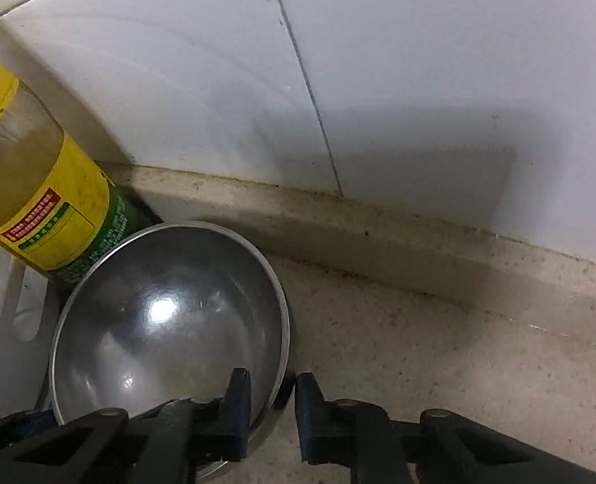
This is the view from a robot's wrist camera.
Of the surface at column 458, row 303 and the surface at column 508, row 244, which sits deeper in the scene?
The surface at column 458, row 303 lies farther out.
Give the depth of the steel bowl at column 163, row 325 relative to the camera. (in inches) A rough figure will do.
I'd estimate 7 inches.
Which one is farther, camera-wise: the surface at column 463, row 147 or the surface at column 116, row 98?
Looks like the surface at column 116, row 98.
How far off is the steel bowl at column 163, row 325 from the surface at column 508, row 244? (in inches) A rough figure will do.
Somewhere around 6 inches.
Estimate depth: the surface at column 404, row 167. (in inches) A rough figure will do.
It's about 6 inches away.
camera to the surface at column 421, row 354 distance pls
(in inches) A rough figure will do.
Roughly 7 inches.
